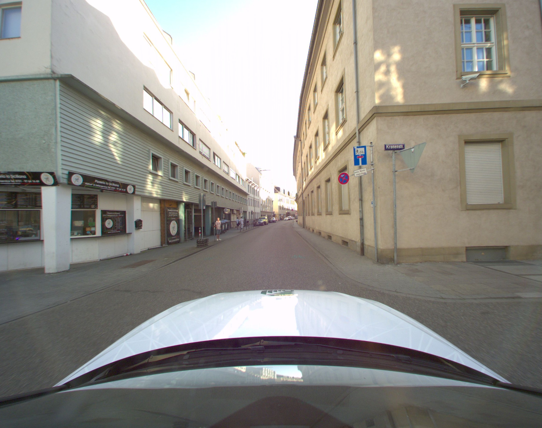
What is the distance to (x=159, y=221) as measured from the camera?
12.8m

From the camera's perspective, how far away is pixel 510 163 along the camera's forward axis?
6468mm

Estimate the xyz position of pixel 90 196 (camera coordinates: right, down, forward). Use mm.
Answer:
(-7671, -651, 8430)

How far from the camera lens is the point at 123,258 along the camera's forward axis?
9.00 m

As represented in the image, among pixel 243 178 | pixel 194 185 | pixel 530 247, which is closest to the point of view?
pixel 530 247

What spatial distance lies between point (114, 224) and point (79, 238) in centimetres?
141

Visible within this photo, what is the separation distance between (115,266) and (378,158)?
9885 mm

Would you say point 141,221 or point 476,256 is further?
point 141,221

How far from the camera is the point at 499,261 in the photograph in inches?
244

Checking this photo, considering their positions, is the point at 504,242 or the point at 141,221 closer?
the point at 504,242

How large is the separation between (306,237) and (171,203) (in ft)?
32.4

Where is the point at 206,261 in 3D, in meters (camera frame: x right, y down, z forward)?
(-2.59, 1.81, 7.70)

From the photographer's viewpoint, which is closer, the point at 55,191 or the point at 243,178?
the point at 55,191

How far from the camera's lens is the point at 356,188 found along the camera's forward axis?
330 inches

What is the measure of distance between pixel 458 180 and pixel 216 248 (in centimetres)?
1056

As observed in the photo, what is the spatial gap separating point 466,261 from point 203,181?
18076 mm

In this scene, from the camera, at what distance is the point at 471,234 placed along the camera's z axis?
650cm

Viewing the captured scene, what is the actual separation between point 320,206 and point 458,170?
30.9 ft

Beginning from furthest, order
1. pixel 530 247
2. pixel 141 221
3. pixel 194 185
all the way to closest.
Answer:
1. pixel 194 185
2. pixel 141 221
3. pixel 530 247

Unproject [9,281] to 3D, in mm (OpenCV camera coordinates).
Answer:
(-7717, 1983, 5898)

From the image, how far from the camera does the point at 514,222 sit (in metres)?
6.49

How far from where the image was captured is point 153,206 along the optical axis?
1225 cm

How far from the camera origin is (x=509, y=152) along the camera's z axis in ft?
21.3
